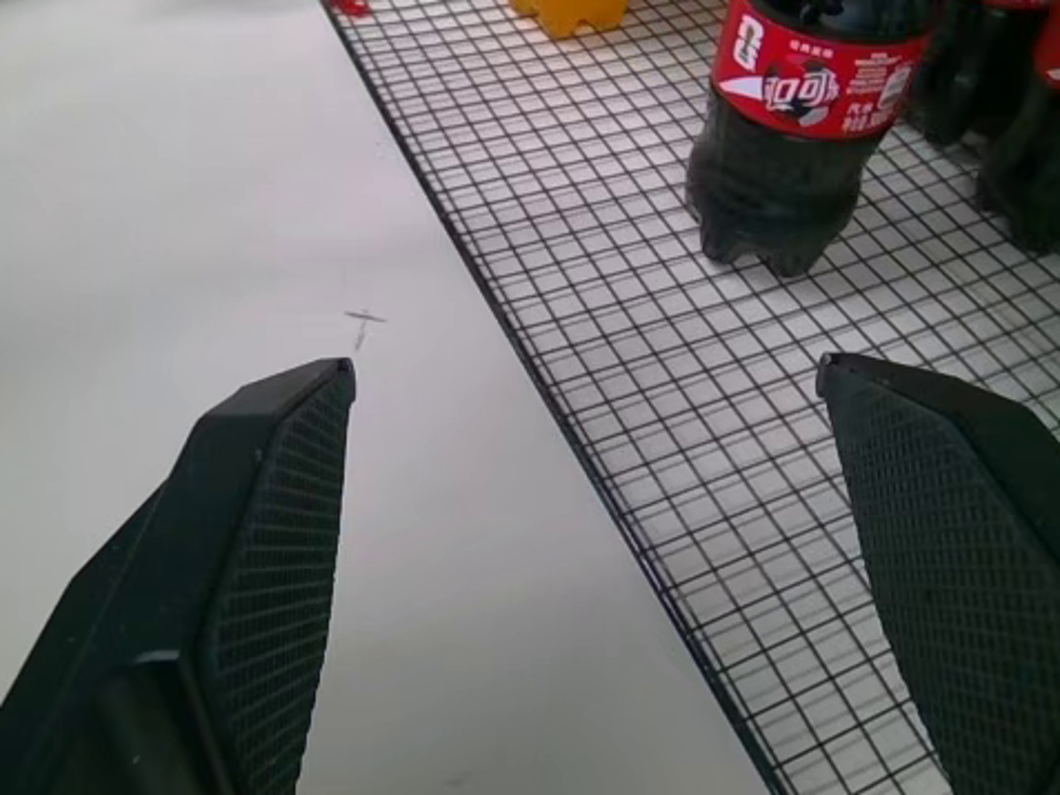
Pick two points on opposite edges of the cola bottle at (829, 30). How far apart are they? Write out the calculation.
Real size ~ 5.7 cm
Endpoints: (731, 4), (918, 55)
Size in the image = sqrt((918 - 731)**2 + (55 - 4)**2) = 194 px
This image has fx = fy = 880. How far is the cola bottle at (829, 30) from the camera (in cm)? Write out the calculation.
Depth = focal length * real size / size in the image = 880 * 5.7 / 194 = 25.9 cm
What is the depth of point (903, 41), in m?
0.26
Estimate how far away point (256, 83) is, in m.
0.37
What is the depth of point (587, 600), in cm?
23.1
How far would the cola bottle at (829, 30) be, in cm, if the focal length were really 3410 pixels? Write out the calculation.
Depth = focal length * real size / size in the image = 3410 * 5.7 / 194 = 100.2 cm
